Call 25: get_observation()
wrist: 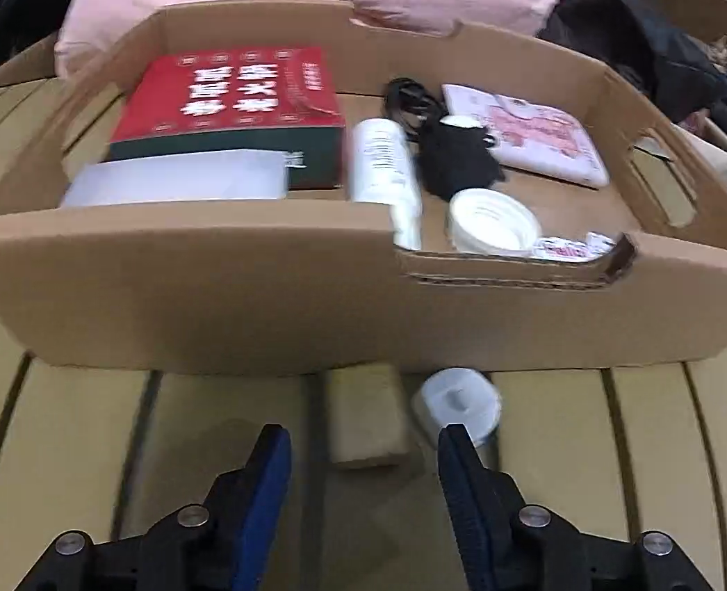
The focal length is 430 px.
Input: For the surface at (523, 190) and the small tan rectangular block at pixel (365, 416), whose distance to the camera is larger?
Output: The surface at (523, 190), by depth.
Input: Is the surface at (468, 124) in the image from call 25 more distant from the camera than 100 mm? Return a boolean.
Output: true
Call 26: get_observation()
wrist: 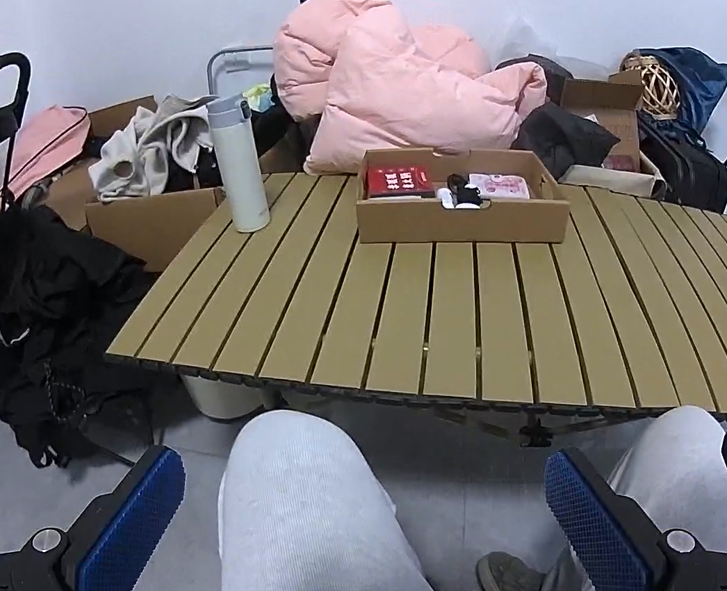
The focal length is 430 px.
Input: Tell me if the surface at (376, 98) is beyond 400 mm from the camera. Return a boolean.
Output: true
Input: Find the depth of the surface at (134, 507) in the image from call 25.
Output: Around 104 mm.
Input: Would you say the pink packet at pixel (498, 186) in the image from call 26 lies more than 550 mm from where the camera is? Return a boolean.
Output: true
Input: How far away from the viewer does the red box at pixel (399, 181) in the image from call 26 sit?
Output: Somewhere near 704 mm.
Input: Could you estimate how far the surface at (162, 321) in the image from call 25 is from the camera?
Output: 109 mm, roughly.
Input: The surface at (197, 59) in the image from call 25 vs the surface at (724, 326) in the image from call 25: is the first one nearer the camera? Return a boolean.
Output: false
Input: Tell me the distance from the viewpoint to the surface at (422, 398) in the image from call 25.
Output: It's roughly 133 mm from the lens.
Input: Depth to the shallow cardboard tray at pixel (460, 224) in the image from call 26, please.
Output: Depth: 590 mm.
